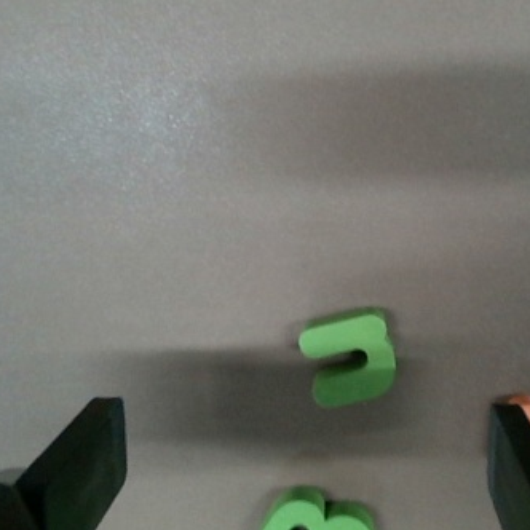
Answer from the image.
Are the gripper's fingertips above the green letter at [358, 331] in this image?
No.
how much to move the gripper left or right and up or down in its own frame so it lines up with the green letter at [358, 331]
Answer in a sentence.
Move the gripper 14 mm to the right and 25 mm up.
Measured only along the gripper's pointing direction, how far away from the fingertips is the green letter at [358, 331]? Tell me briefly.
About 7 mm along the axis.
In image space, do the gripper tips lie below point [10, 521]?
No.
